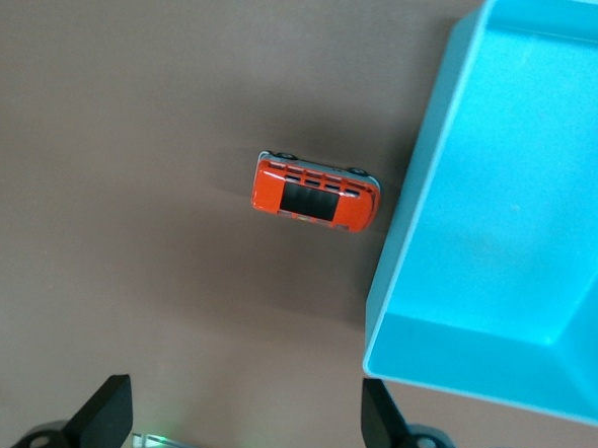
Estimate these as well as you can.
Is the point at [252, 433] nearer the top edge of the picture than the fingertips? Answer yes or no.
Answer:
no
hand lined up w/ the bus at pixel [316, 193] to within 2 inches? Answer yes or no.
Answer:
no
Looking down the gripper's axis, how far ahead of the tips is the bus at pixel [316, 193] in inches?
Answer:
7.5 inches
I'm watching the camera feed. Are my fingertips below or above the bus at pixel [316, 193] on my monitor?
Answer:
below
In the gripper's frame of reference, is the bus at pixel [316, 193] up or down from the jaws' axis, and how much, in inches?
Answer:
up by 3.3 inches
